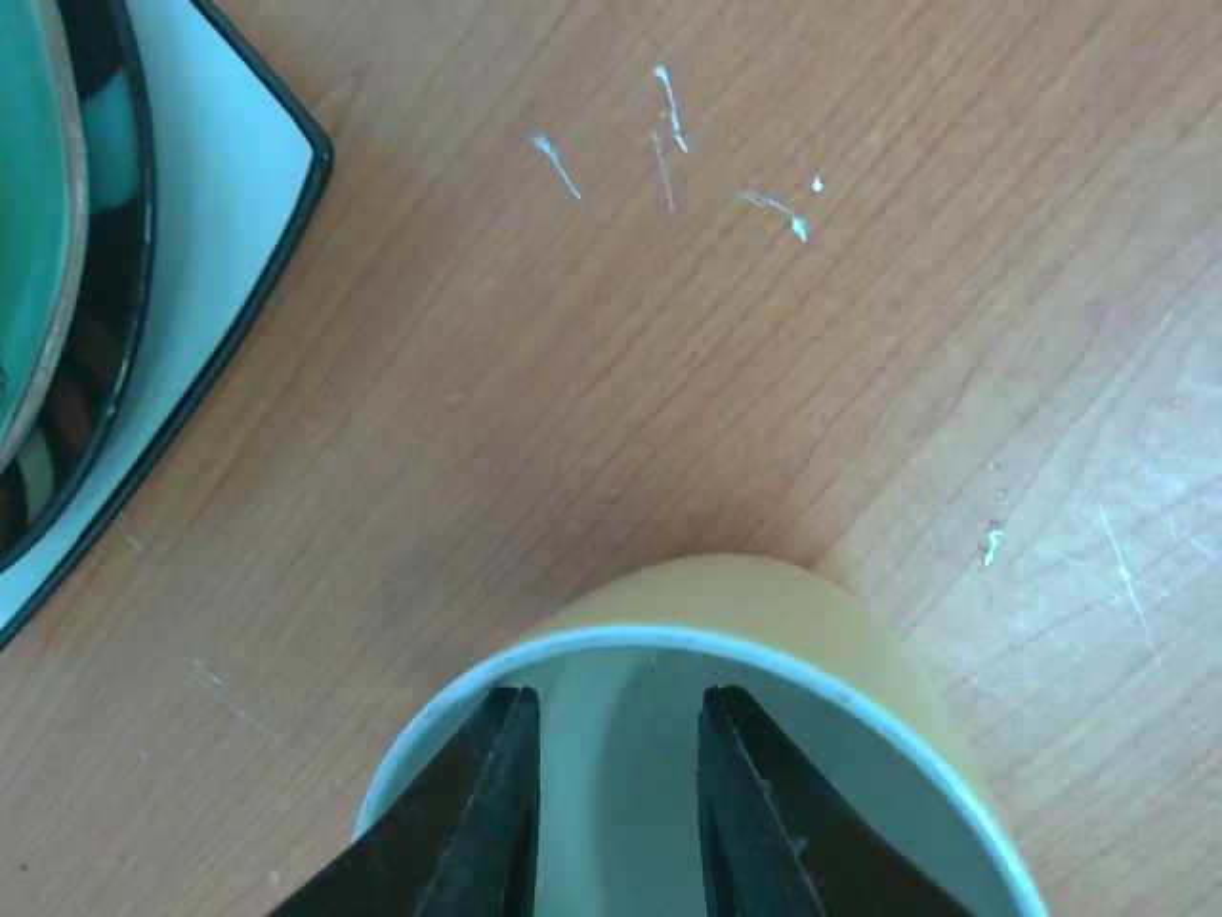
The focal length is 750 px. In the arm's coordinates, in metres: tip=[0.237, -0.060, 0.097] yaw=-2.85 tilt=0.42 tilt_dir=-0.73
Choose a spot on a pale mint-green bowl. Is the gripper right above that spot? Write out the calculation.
Pale mint-green bowl: at (44, 182)
Where the gripper would land: (700, 578)
Offset right in the image ≈ -0.139 m
Offset up in the image ≈ 0.091 m
Image right, in the arm's axes = (cos(yaw), sin(yaw)) = (cos(-2.85), sin(-2.85)) = (-0.958, -0.287)
Image up, in the arm's axes = (-sin(yaw), cos(yaw)) = (0.287, -0.958)
Move = offset right × image right + offset up × image up = -0.139 × (-0.958, -0.287) + 0.091 × (0.287, -0.958) = (0.159, -0.047) m
Target = tip + move = (0.237, -0.060) + (0.159, -0.047) = (0.396, -0.107) m
Length of the move = √(0.159² + (-0.047)²) = 0.166 m
Lined up (within 0.02 m)? 0.166 ≥ 0.02, so no
